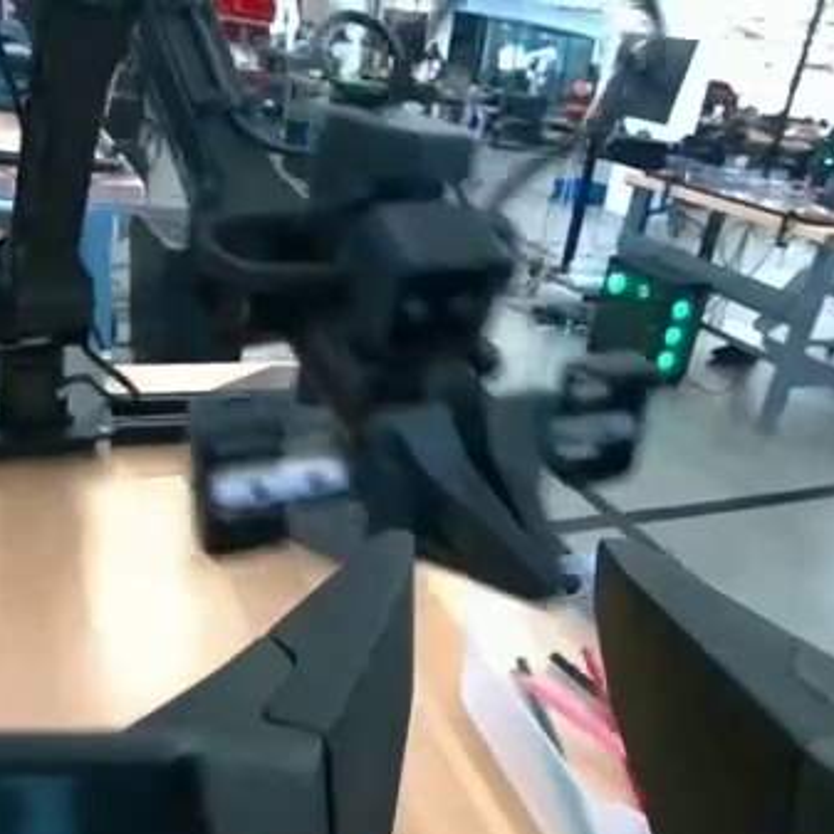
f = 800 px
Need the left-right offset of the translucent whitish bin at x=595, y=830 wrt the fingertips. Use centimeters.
7.6 centimeters right, roughly.

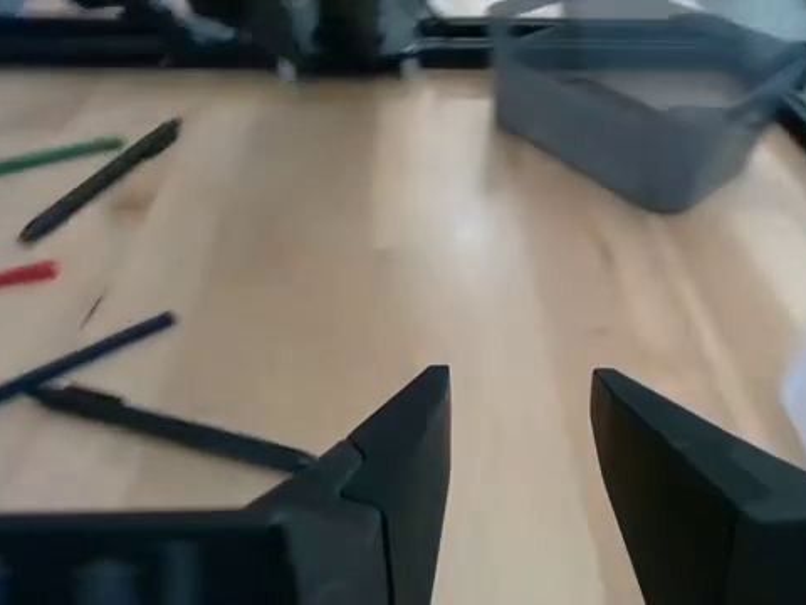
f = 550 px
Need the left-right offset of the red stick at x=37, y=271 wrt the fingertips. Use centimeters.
25.7 centimeters left, roughly.

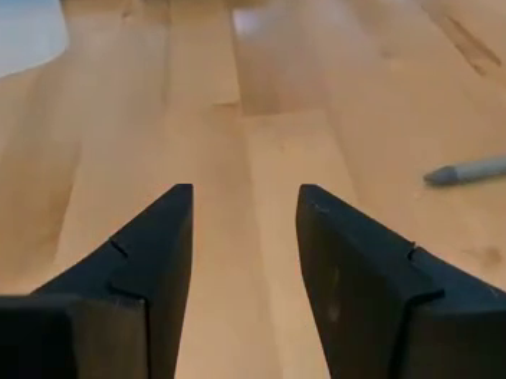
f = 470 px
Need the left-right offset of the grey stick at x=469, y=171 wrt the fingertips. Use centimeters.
10.9 centimeters right, roughly.

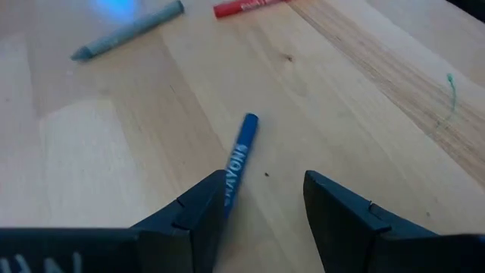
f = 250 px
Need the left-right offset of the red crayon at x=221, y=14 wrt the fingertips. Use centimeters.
2.8 centimeters left, roughly.

